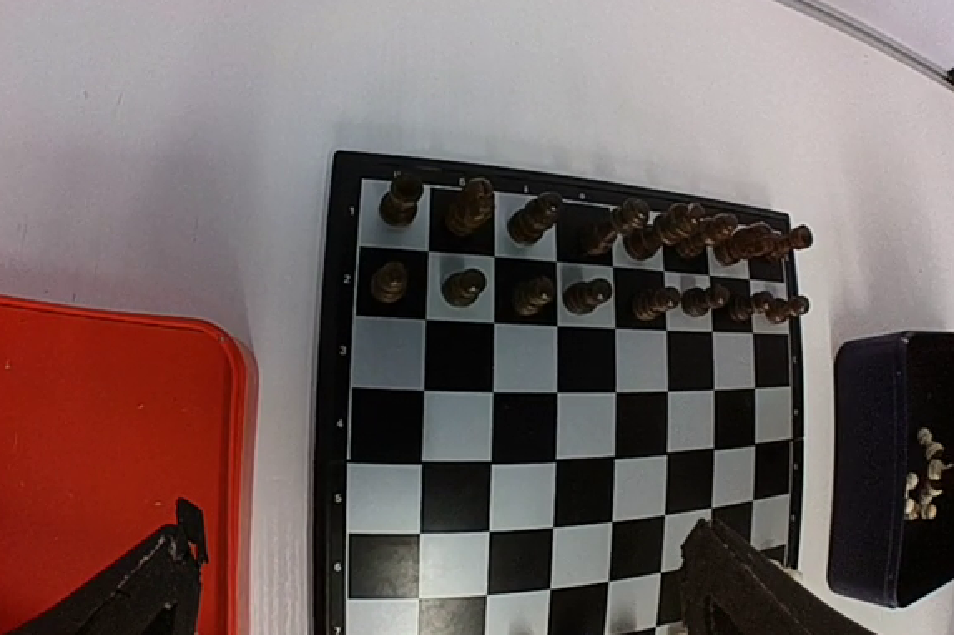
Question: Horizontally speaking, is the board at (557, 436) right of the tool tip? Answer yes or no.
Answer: Yes.

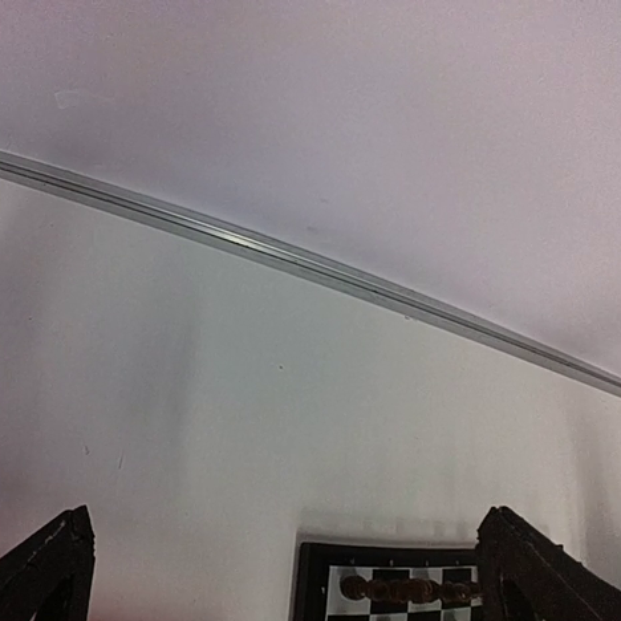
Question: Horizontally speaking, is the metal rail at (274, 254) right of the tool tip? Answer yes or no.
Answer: No.

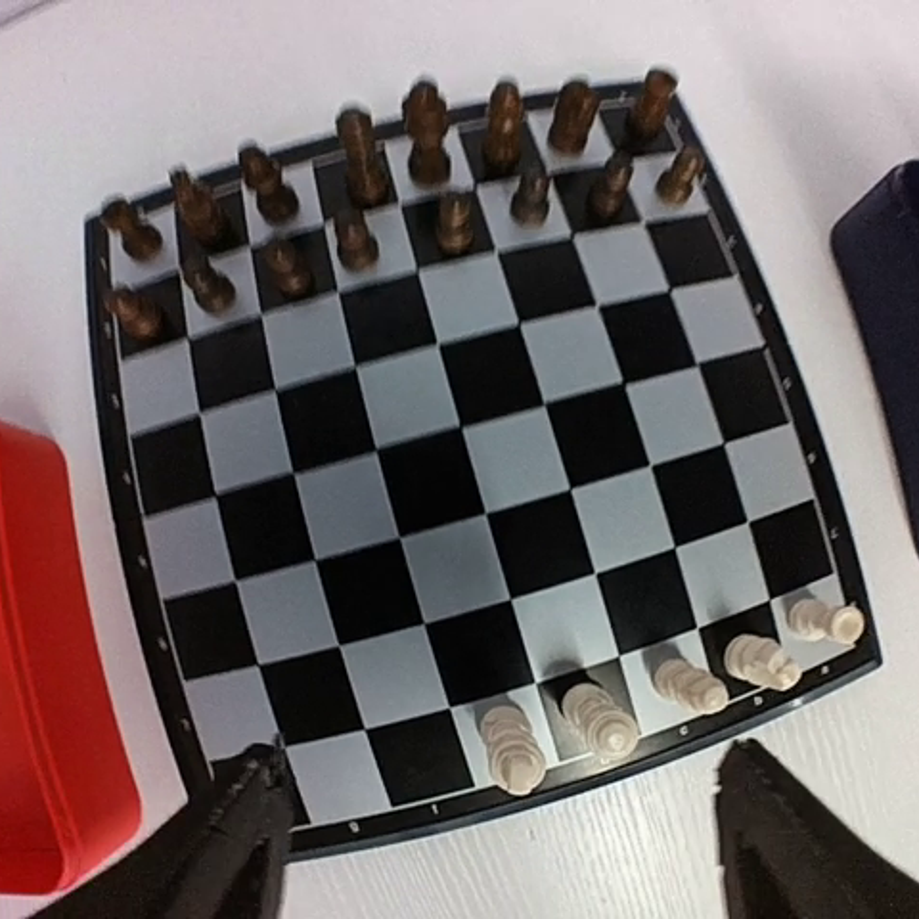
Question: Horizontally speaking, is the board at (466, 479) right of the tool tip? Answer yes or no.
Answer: No.

